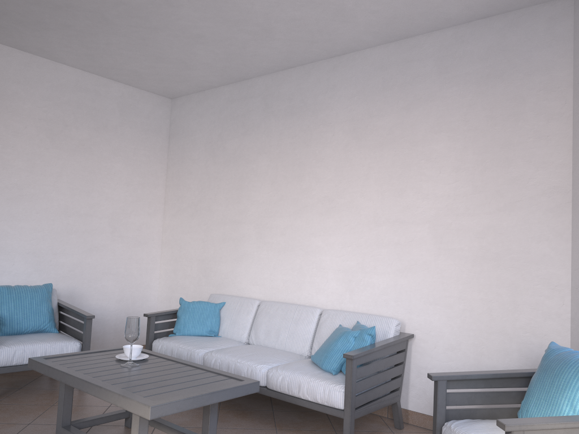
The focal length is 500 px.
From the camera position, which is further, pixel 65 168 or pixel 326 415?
pixel 65 168

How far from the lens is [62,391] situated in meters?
2.93

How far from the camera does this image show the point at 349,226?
4095mm

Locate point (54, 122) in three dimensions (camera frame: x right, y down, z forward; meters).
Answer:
(-2.24, -0.90, 4.79)

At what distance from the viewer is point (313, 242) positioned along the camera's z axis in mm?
4317

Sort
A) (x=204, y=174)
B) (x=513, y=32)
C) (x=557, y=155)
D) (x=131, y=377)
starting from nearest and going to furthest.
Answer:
(x=131, y=377)
(x=557, y=155)
(x=513, y=32)
(x=204, y=174)

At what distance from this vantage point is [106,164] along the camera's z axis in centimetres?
520

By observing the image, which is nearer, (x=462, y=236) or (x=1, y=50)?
(x=462, y=236)

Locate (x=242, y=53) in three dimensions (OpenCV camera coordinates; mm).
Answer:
(-406, -1426, 4368)

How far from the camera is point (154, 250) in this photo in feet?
18.5

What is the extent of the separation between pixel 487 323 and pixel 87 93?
4.24m

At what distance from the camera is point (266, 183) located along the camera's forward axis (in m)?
4.74

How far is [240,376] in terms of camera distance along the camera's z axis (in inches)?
112

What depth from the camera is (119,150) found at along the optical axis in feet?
17.4

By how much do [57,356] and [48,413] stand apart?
63 cm

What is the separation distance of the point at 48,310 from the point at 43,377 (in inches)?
24.5

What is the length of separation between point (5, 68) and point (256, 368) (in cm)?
344

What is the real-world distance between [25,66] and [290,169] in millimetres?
2611

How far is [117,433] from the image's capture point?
315cm

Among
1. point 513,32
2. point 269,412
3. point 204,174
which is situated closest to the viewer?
point 513,32

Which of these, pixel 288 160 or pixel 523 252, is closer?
pixel 523 252

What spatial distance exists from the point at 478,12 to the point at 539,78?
63 centimetres

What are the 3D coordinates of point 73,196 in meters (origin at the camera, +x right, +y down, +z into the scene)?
(-2.12, -0.20, 4.93)
